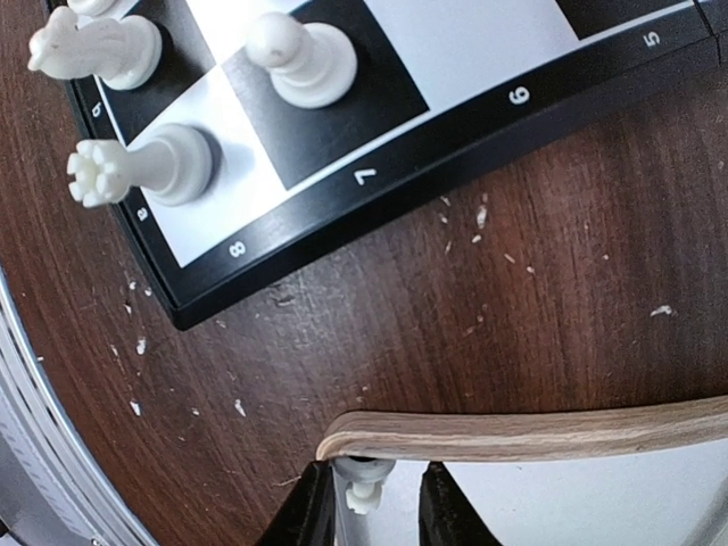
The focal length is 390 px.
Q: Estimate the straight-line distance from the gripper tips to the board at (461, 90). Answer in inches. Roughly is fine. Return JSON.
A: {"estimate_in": 4}
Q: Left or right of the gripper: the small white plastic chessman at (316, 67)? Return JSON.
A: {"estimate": "left"}
